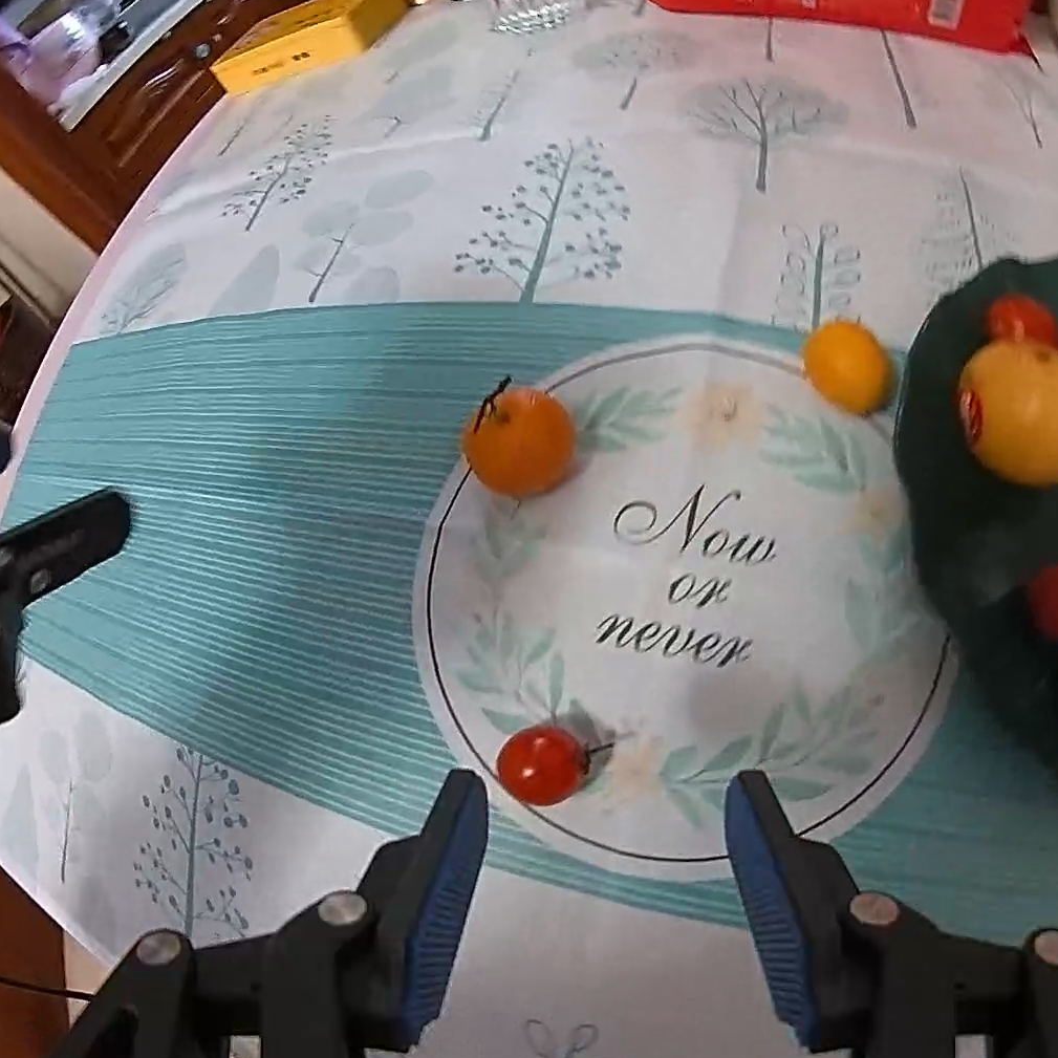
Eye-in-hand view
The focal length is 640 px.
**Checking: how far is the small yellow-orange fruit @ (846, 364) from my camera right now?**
Approximately 0.206 metres.

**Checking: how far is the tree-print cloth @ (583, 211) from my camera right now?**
Approximately 0.272 metres.

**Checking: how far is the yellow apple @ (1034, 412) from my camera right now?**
Approximately 0.168 metres.

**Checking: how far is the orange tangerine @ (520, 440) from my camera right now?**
Approximately 0.213 metres.

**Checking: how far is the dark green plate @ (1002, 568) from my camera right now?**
Approximately 0.197 metres.

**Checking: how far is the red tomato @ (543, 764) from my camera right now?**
Approximately 0.199 metres.

